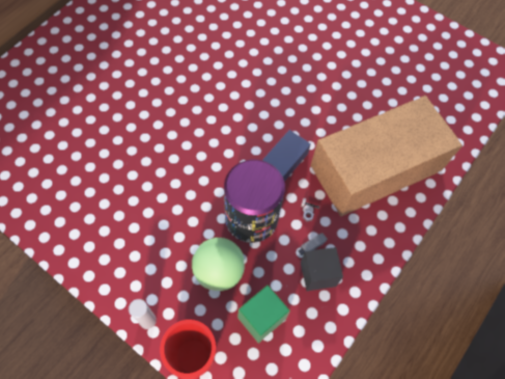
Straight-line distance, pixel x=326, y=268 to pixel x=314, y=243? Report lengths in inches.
2.4
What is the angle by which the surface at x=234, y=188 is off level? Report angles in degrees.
0
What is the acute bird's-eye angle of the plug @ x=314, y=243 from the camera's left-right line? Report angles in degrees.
34
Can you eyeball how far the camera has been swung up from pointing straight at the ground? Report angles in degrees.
25
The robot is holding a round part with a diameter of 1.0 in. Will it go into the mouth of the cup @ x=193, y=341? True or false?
True.
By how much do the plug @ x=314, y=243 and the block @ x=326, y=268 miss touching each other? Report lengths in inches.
0.3
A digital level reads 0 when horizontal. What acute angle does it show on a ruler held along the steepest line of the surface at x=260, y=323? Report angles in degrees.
1
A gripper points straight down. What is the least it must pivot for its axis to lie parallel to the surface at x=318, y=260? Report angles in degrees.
90
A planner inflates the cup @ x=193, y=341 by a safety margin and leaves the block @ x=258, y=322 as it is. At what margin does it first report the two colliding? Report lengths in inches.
1.7
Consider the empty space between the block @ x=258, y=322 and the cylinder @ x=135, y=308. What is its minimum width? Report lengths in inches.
4.1
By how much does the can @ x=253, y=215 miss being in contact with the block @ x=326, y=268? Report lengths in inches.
2.1
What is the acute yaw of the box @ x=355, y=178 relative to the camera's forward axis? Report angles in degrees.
60
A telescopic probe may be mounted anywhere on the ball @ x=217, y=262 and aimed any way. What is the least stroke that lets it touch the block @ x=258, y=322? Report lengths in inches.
1.2
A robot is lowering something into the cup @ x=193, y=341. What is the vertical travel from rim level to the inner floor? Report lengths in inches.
2.7
